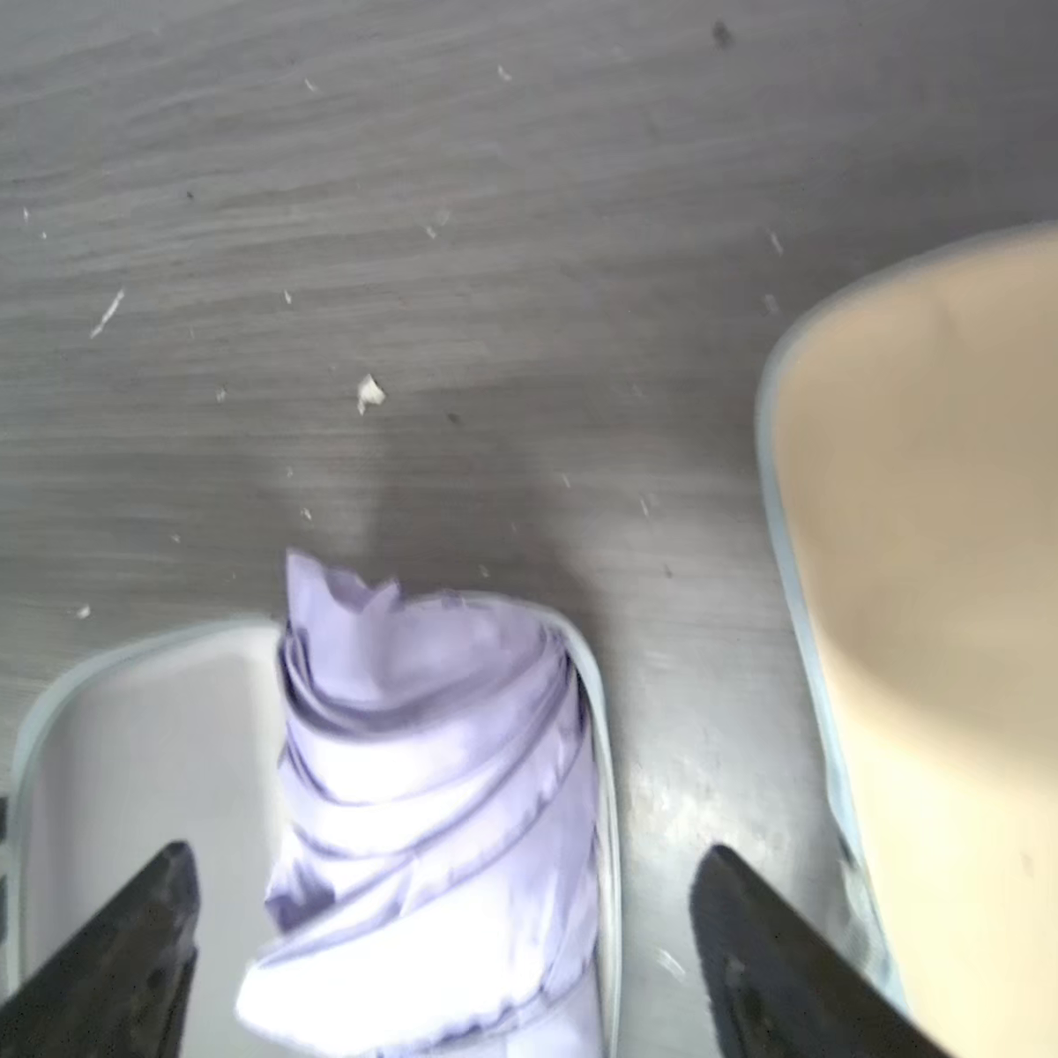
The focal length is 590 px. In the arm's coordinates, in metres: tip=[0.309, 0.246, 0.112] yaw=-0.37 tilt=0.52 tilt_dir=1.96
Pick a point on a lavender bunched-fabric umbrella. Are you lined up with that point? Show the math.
Lavender bunched-fabric umbrella: at (429, 897)
Spot straight below the gripper: (540, 755)
Offset right in the image ≈ -0.019 m
Offset up in the image ≈ -0.026 m
Image right, in the arm's axes = (cos(yaw), sin(yaw)) = (cos(-0.37), sin(-0.37)) = (0.932, -0.362)
Image up, in the arm's axes = (-sin(yaw), cos(yaw)) = (0.362, 0.932)
Move = offset right * image right + offset up * image up = -0.019 * (0.932, -0.362) + (-0.026) * (0.362, 0.932) = (-0.027, -0.017) m
New position = tip + move = (0.309, 0.246) + (-0.027, -0.017) = (0.282, 0.229) m
Distance to move = sqrt((-0.027)^2 + (-0.017)^2) = 0.032 m
Lined up (within 0.02 m)? 0.032 >= 0.02, so no
